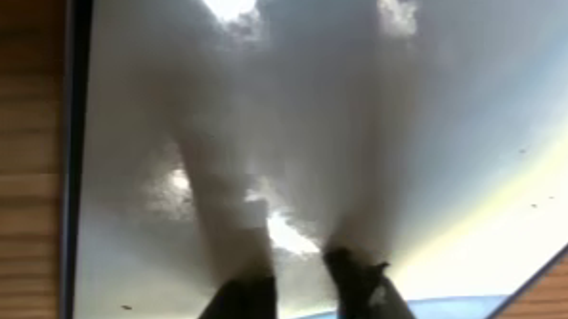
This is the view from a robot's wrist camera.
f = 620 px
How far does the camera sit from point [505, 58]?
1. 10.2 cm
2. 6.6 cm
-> 2
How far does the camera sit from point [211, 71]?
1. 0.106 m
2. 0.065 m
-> 2
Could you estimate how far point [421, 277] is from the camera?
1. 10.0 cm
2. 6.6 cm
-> 1
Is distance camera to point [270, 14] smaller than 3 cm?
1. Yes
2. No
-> 2
